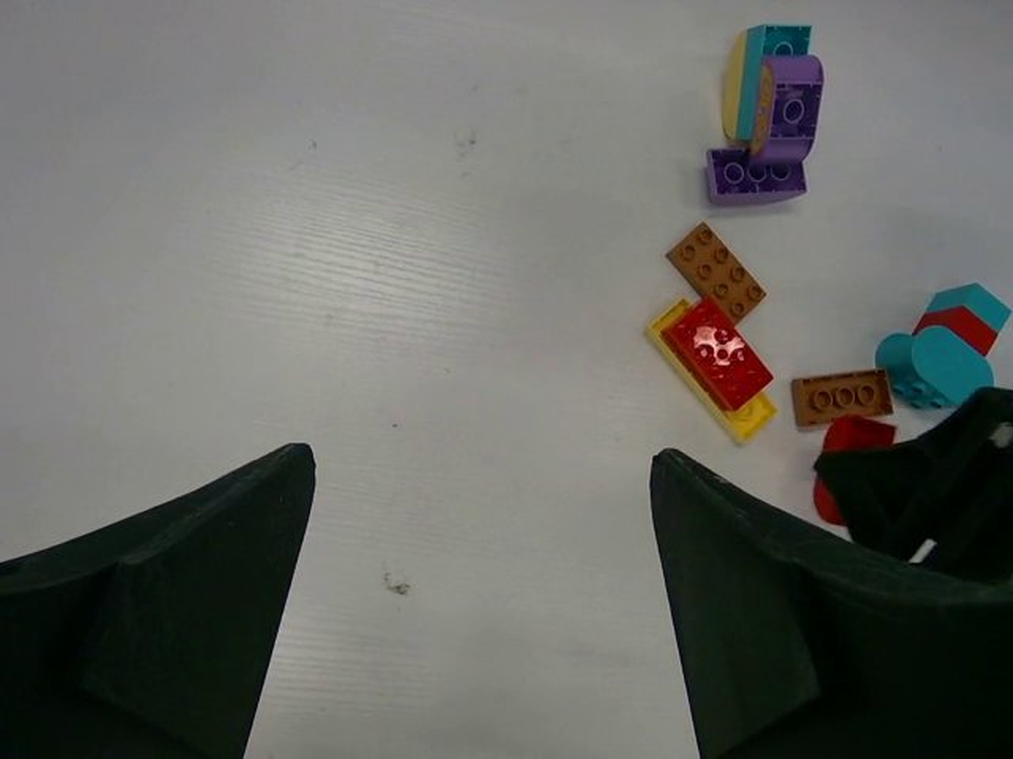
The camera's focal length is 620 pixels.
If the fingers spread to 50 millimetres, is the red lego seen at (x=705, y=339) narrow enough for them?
yes
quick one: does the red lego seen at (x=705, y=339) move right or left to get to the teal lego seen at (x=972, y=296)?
right
